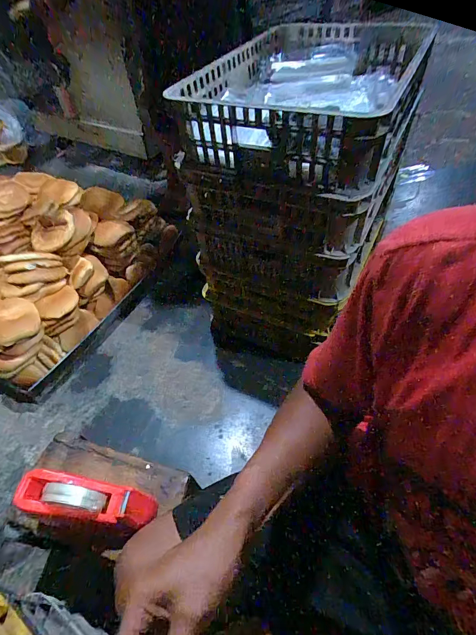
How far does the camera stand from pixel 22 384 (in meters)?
1.00

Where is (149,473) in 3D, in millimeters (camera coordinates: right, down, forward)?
(-165, 289, 641)

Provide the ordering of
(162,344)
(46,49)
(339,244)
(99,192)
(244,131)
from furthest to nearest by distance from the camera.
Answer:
(46,49)
(99,192)
(162,344)
(339,244)
(244,131)

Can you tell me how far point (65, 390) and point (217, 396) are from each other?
47.5cm

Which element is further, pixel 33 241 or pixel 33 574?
pixel 33 241

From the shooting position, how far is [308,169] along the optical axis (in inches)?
24.83

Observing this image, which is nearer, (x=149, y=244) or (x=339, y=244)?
(x=339, y=244)

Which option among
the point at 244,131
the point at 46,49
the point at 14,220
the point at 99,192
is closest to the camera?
the point at 244,131

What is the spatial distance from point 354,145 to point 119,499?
2.288 ft

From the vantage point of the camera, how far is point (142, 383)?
3.434 feet

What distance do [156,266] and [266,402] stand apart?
64.6 cm

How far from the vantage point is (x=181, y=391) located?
102.9 centimetres

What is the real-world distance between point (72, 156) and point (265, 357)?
2.19 metres

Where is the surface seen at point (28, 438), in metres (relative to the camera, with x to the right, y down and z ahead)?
(-0.590, 0.341, 0.973)

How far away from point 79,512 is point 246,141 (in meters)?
0.70

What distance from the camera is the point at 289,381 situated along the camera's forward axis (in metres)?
1.00

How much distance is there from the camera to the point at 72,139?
2181 millimetres

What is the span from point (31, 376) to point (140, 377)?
306 mm

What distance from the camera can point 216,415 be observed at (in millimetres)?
958

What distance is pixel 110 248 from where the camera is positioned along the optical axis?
4.004ft

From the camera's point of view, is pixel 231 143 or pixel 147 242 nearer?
pixel 231 143

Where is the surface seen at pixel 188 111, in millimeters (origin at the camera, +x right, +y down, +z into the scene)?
(-99, -409, 687)

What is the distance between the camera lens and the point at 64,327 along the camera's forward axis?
3.524ft
